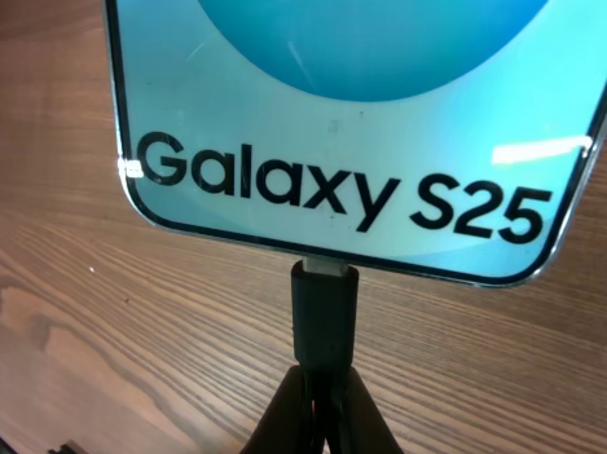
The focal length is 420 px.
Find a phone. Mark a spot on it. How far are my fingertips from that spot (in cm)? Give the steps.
Where the fingertips would meet: pixel (322, 385), depth ≈ 9.5 cm
Phone: pixel (369, 133), depth ≈ 5.7 cm
Forward = object depth − fingertip depth = 5.7 − 9.5 = -3.8 cm
Right of the fingertips ≈ 0.6 cm
Down from the fingertips ≈ -4.8 cm
Total distance = √(forward² + right² + down²) = √((-3.8)² + 0.6² + (-4.8)²) = 6.2 cm
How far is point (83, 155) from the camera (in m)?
0.466
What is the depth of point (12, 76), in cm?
56.3
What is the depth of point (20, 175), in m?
0.537
